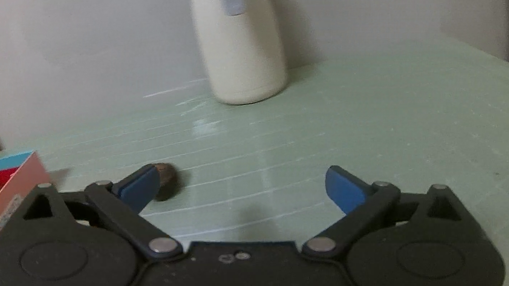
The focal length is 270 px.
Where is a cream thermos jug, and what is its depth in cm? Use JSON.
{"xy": [232, 13], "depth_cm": 31.9}
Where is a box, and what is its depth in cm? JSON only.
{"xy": [20, 174], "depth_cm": 26.1}
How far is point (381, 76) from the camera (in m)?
0.394
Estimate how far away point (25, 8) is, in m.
0.452
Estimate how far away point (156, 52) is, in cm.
51.6
